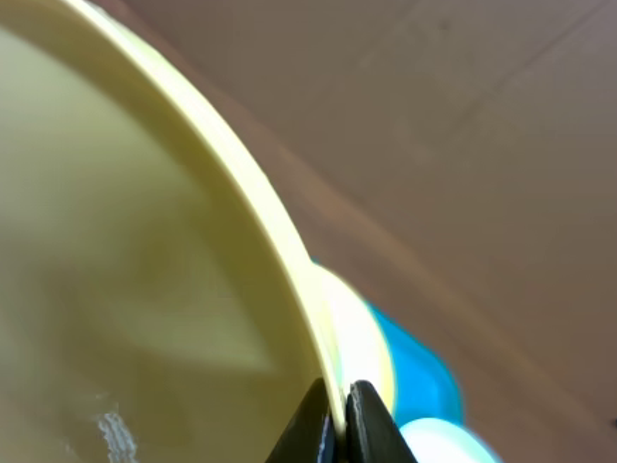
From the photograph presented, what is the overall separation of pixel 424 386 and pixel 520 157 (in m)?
0.31

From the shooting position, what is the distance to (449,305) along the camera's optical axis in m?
0.66

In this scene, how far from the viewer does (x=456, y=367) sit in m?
0.58

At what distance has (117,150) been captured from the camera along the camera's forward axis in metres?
0.10

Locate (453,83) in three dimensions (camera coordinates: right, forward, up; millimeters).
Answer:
(173, 533, 175)

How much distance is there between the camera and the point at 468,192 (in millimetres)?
612

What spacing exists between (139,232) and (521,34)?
1.693 ft

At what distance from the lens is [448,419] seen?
491 millimetres

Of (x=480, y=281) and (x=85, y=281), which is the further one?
(x=480, y=281)

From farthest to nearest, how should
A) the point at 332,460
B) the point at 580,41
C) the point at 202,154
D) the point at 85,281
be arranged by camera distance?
1. the point at 580,41
2. the point at 85,281
3. the point at 202,154
4. the point at 332,460

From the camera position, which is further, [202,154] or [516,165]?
[516,165]

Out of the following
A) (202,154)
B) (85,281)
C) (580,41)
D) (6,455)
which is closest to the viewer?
(202,154)

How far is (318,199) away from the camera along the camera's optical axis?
0.59 meters

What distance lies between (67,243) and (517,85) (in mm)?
534

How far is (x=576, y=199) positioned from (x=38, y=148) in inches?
24.98

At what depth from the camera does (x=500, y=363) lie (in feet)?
2.16

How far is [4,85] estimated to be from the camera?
0.362 feet

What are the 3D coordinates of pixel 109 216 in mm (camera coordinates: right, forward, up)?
(-46, 110, 3)

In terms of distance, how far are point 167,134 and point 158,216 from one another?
18 millimetres

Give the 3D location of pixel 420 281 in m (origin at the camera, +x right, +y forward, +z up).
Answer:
(0.159, 0.640, -0.071)

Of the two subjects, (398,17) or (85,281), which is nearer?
(85,281)

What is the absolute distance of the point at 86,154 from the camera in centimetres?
10.8

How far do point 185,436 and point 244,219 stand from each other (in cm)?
6.1
